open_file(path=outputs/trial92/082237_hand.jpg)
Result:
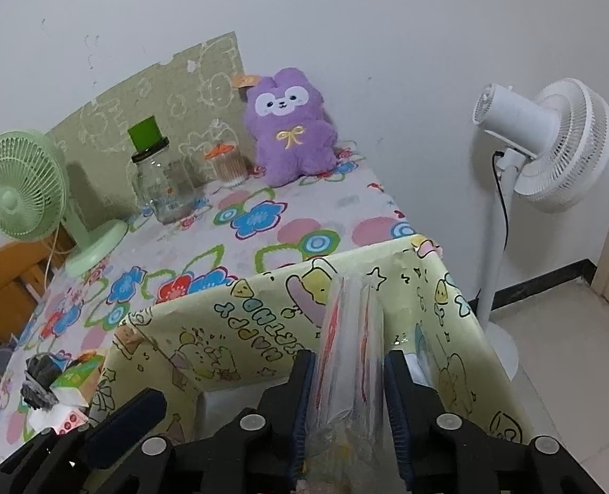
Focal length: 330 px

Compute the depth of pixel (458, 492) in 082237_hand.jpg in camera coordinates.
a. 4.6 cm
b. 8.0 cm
a.
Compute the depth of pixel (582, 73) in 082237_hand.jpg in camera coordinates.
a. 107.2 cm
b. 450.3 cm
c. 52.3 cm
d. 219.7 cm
c.
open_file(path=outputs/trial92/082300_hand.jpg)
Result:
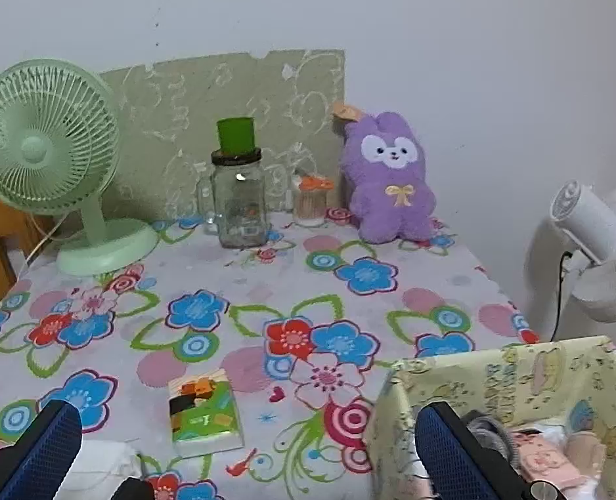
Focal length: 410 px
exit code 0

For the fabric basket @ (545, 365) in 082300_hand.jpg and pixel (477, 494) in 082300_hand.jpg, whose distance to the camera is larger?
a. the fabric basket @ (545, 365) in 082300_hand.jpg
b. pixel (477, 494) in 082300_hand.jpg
a.
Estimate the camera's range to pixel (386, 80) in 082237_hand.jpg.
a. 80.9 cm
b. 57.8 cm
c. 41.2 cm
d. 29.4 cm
b.
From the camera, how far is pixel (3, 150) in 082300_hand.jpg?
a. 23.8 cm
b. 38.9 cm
b.
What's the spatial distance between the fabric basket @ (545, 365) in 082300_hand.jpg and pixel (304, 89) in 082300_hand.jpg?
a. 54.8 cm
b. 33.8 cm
a.
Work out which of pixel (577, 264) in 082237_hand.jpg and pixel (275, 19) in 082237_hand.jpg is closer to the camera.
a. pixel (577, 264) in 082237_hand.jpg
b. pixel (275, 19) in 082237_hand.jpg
b.
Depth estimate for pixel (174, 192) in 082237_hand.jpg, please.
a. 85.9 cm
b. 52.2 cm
b.
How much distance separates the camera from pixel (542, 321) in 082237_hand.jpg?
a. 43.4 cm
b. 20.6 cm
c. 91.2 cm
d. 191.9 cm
c.
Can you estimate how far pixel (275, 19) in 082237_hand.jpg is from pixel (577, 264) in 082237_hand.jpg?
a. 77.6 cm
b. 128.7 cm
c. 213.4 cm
b.
